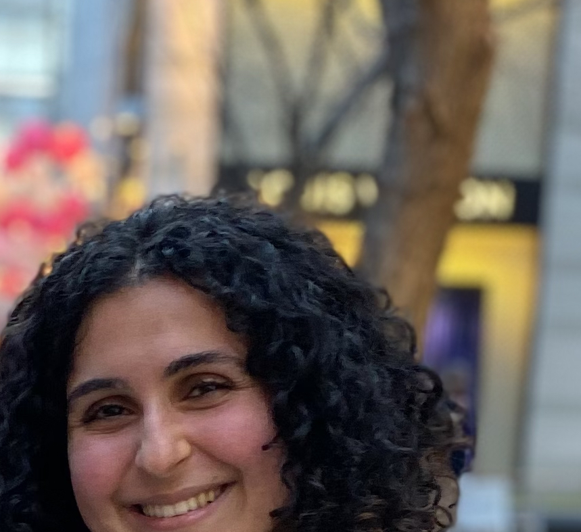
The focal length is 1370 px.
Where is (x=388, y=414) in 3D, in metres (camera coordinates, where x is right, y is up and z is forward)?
(0.12, -0.19, 1.74)

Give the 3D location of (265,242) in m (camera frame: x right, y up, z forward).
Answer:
(-0.03, 0.03, 1.73)

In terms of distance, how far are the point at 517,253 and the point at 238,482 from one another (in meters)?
16.4

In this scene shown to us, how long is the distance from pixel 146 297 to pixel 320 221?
10915 millimetres

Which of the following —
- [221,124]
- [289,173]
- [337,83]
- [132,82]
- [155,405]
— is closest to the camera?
[155,405]

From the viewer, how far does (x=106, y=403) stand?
1.68 meters

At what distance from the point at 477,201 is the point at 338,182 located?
308 cm

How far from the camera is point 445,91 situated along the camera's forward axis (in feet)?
11.1

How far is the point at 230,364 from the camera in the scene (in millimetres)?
1655

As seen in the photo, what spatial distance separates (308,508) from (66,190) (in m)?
19.1

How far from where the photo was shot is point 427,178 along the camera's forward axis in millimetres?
3477

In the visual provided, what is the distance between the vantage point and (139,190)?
22912mm

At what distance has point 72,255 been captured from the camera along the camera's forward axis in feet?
5.82

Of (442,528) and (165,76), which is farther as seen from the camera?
(165,76)

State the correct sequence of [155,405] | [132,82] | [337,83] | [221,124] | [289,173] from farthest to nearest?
[132,82] > [337,83] > [221,124] > [289,173] > [155,405]

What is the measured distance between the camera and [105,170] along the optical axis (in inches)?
948

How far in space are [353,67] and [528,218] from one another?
241 inches

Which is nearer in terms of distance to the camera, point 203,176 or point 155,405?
point 155,405

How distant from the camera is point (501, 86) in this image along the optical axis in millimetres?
17286

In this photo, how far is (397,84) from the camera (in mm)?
3532

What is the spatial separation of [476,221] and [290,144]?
8.34 metres

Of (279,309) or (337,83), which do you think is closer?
(279,309)

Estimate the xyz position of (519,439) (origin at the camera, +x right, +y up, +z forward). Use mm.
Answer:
(2933, -2229, 17628)
